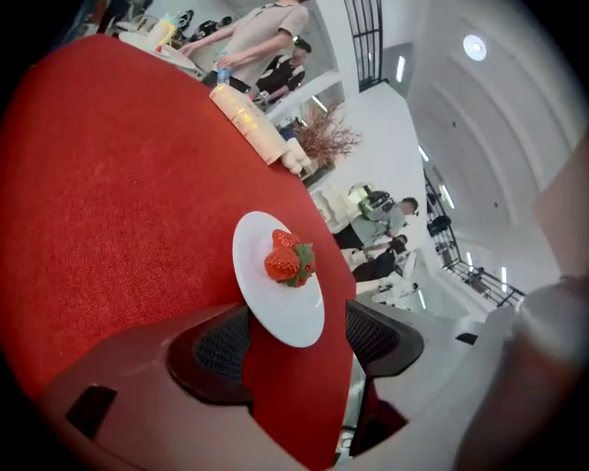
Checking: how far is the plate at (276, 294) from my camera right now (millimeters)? About 131 mm from the camera.
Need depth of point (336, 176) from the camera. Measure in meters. 2.880 m from the camera.
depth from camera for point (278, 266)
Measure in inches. That's 5.0 in.
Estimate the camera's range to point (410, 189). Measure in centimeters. It's 241.4 cm away.
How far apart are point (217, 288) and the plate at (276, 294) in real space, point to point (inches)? Somewhere around 2.3 in.
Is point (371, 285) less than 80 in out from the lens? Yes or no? No.
